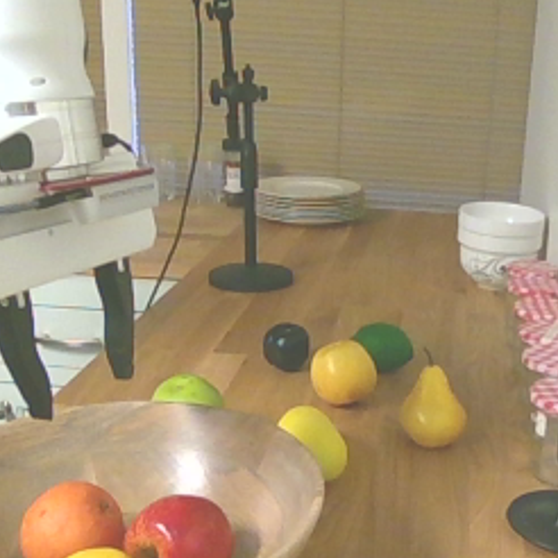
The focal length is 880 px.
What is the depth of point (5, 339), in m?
0.620
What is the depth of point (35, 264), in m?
0.612
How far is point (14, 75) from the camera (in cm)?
58.6
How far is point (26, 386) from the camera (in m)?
0.634
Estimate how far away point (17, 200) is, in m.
0.595
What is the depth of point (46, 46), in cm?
59.0
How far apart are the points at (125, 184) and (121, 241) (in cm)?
4.6
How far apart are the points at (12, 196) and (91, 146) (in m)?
0.068
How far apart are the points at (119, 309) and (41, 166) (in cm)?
14.6
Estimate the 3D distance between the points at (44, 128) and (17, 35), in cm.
6.1
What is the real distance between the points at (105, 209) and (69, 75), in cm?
10.9
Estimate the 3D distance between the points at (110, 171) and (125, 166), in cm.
1.9
